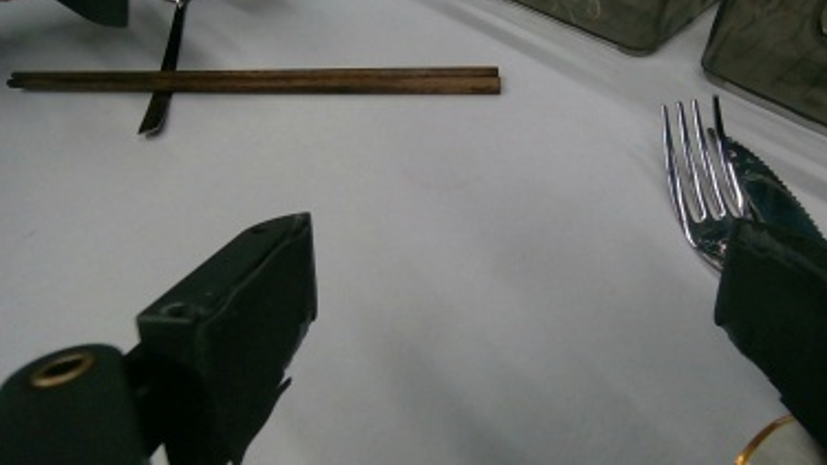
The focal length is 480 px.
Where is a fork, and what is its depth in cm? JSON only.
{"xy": [713, 203], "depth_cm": 15.8}
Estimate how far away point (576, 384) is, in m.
0.127
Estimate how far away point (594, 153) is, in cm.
18.0
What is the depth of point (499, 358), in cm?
13.4
